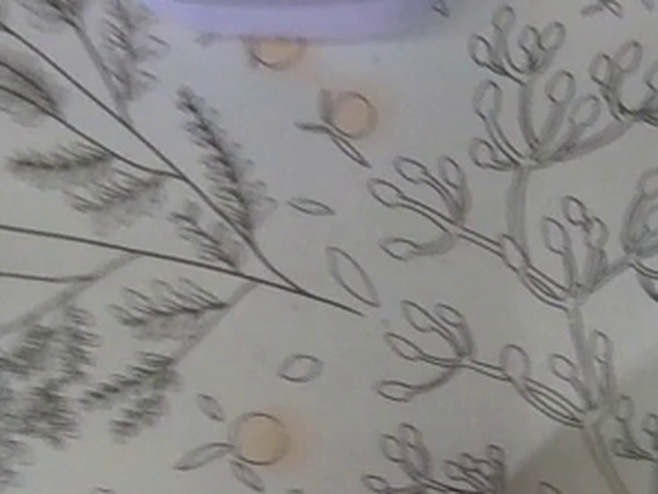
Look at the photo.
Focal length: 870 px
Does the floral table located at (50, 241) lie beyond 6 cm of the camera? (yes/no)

Yes.

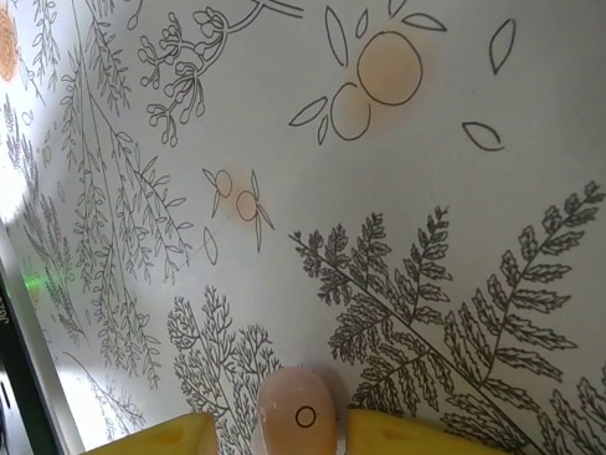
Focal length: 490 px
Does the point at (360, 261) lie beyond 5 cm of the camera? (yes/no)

Yes.

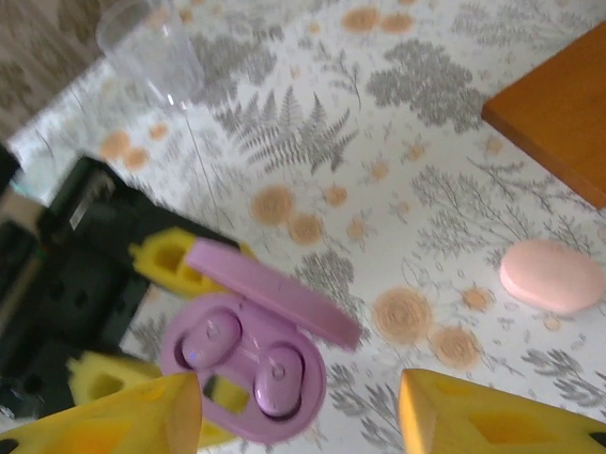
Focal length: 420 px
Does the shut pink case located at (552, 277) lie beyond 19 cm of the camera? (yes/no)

Yes.

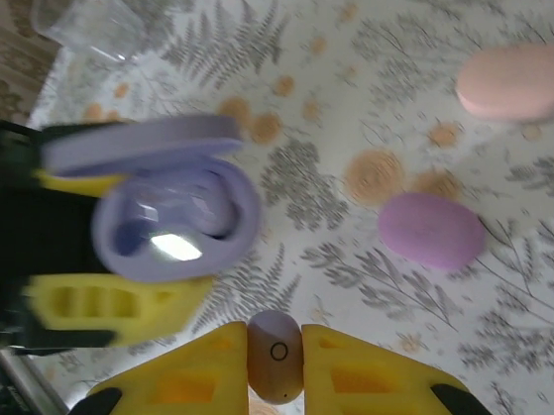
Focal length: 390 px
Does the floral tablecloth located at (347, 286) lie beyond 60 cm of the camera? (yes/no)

No.

